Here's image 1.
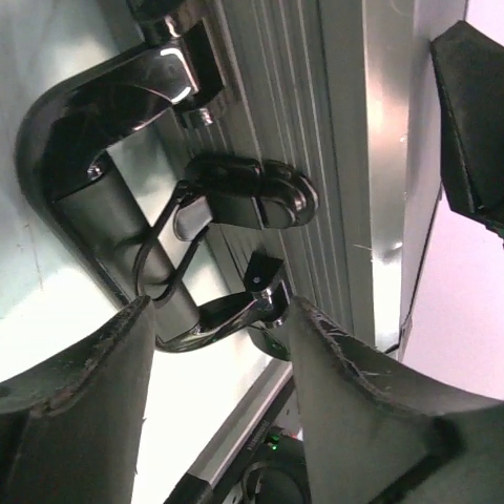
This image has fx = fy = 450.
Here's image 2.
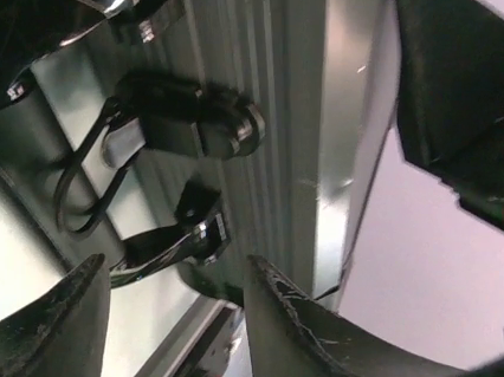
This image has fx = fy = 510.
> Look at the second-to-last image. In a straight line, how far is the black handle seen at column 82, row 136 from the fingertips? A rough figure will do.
7 centimetres
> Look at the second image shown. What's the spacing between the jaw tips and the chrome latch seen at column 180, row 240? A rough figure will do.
6 centimetres
